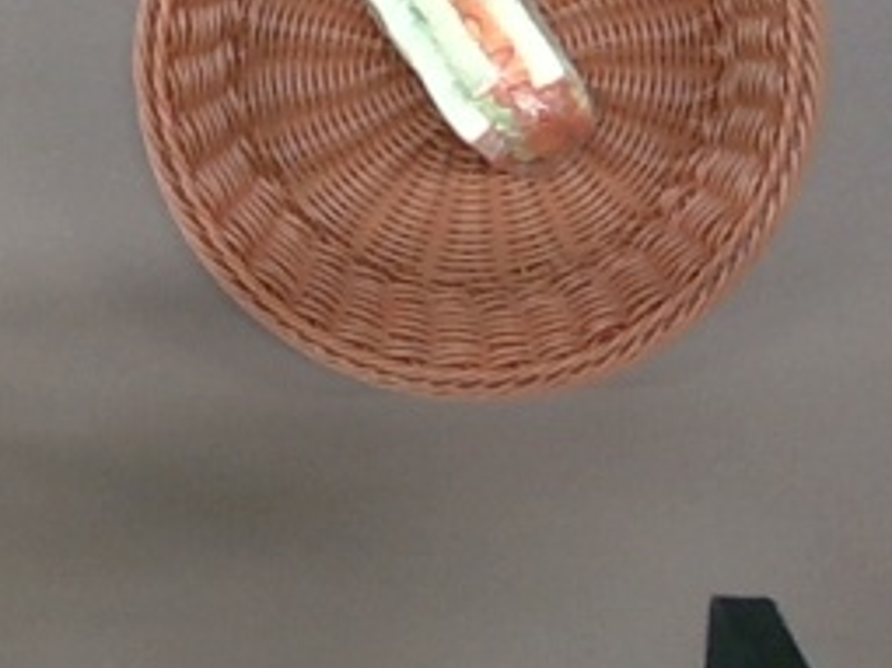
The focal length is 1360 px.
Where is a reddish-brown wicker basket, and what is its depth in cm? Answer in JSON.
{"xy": [414, 267], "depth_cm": 63.6}
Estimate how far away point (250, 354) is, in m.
0.66
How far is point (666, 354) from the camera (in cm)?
65.5
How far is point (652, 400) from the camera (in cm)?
65.9
